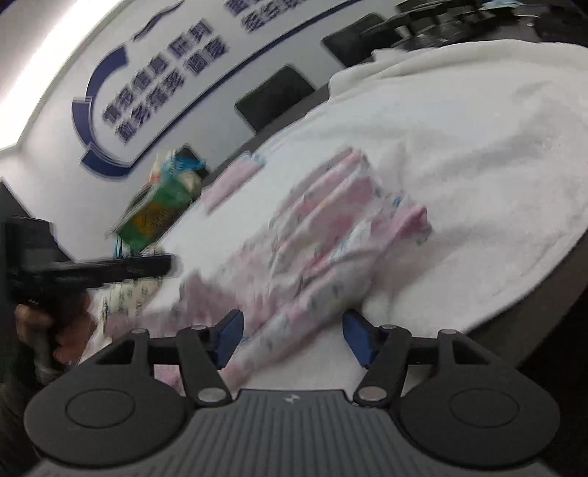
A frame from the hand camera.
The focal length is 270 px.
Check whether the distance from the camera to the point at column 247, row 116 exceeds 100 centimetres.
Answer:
yes
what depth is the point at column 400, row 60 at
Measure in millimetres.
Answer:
around 481 millimetres
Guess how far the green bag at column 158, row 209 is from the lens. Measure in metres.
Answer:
around 0.795 metres
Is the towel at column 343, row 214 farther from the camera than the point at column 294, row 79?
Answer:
no
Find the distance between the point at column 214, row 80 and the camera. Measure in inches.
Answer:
around 88.9 inches
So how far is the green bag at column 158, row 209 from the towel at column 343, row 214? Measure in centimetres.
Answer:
around 79.8 centimetres
